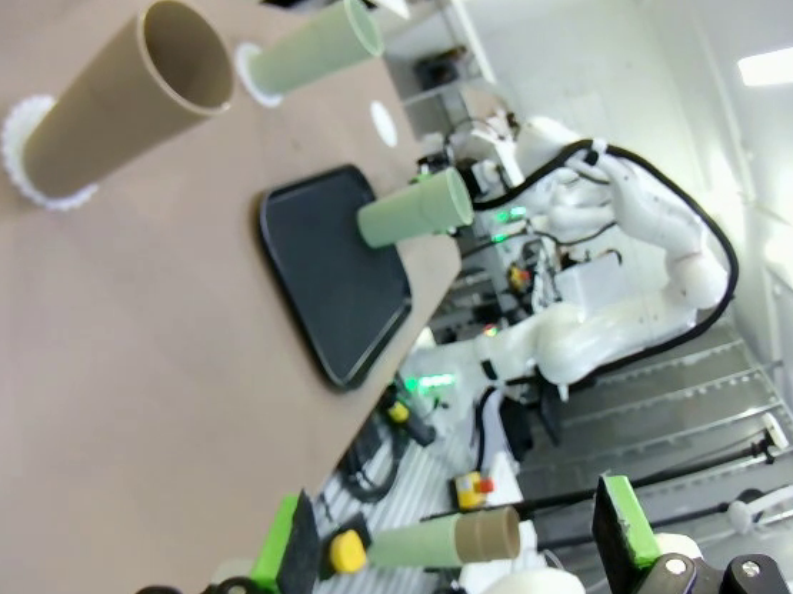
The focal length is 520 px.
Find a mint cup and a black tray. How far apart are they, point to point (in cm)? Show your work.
Mint cup: at (435, 204), depth ≈ 73.6 cm
Black tray: at (346, 290), depth ≈ 70.3 cm
Gap across the image ≈ 17.5 cm
Depth gap = 73.6 - 70.3 = 3.3 cm
Total distance = sqrt(gap across the image^2 + depth gap^2) = sqrt(17.5^2 + 3.3^2) = 17.8 cm
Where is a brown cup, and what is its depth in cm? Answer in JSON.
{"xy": [177, 47], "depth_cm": 29.5}
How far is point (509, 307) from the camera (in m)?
2.725
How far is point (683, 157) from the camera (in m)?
4.820
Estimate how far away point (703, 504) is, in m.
3.330
